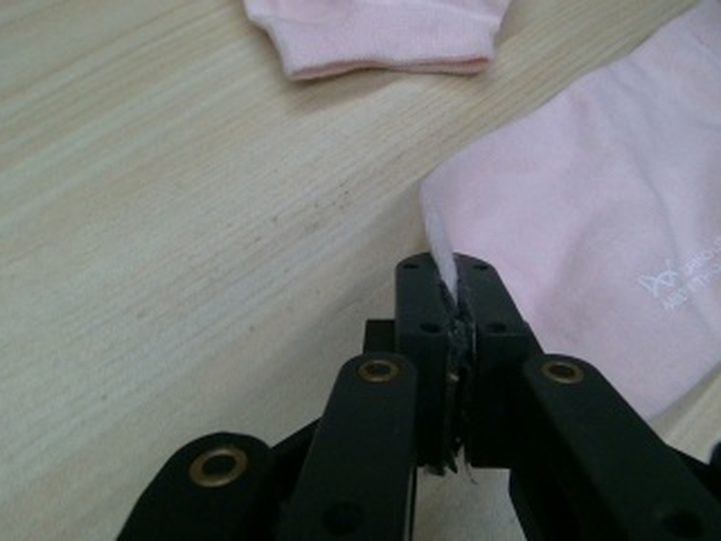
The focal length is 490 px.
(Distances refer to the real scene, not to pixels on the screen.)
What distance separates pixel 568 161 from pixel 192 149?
10.1 centimetres

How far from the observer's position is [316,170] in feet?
0.445

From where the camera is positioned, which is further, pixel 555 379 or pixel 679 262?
pixel 679 262

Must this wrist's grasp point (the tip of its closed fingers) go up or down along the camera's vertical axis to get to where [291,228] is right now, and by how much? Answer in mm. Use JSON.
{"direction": "up", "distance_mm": 18}

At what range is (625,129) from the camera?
13.1 centimetres

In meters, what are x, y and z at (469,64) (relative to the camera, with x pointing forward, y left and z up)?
(0.148, -0.034, 0.064)

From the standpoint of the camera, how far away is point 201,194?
132 mm

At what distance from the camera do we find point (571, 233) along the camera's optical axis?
4.41 inches

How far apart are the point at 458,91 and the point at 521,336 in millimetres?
99

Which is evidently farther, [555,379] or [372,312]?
[372,312]

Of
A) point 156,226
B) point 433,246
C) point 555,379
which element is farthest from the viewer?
point 156,226

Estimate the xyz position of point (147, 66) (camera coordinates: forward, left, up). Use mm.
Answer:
(146, 61, 59)

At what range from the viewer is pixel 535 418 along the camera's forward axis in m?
0.065

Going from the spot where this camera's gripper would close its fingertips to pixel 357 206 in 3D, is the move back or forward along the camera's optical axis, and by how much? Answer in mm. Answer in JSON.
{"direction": "forward", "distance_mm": 20}

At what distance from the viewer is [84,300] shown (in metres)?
0.120

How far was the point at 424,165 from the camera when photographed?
0.138 m

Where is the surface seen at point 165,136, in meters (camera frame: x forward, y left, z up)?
(0.138, 0.053, 0.037)

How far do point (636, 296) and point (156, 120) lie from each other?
0.430ft

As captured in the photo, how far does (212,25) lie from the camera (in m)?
0.153

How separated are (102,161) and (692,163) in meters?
0.160

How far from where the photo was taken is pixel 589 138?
12.7 centimetres

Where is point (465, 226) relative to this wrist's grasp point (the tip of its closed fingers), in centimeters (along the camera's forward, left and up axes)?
(0.1, -0.6, 1.8)

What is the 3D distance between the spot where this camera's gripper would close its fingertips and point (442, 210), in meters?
0.022

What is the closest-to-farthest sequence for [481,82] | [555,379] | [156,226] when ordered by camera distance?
[555,379], [156,226], [481,82]

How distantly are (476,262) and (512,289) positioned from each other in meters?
0.014

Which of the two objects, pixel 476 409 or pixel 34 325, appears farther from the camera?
pixel 34 325
